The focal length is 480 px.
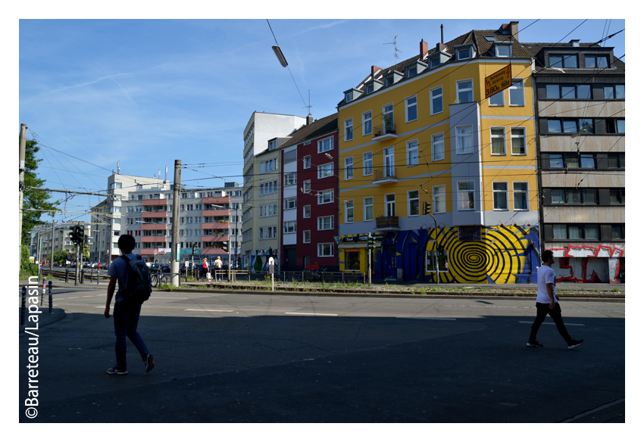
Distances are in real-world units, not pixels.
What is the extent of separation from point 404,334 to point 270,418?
5843mm

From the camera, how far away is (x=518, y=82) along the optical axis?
32594 millimetres

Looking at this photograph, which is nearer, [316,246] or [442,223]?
[442,223]

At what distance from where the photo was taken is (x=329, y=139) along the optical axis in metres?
46.0

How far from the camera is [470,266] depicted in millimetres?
31844

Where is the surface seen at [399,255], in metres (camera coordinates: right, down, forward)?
(5.85, 2.60, 36.16)

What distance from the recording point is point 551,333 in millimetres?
9875

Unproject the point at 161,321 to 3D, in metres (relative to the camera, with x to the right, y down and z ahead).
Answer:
(-3.86, 2.40, 11.49)

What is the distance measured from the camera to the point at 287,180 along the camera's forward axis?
2048 inches

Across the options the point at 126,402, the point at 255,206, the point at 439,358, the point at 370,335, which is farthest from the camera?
the point at 255,206

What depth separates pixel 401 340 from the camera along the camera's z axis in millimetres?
8953

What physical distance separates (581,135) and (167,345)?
108ft

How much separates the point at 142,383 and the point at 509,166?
30.7 m

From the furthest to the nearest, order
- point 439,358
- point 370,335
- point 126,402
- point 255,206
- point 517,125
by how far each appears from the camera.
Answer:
1. point 255,206
2. point 517,125
3. point 370,335
4. point 439,358
5. point 126,402

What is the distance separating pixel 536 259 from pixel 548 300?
2515 cm

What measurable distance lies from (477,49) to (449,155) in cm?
805

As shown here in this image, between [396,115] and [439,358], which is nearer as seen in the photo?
[439,358]

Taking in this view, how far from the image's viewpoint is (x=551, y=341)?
885 cm

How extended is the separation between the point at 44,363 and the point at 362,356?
4.51 meters

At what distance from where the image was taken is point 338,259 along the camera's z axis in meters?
43.0

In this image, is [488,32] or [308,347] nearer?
[308,347]

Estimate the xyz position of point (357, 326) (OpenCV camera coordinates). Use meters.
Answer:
(0.79, 2.37, 10.77)

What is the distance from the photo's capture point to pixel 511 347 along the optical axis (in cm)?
823
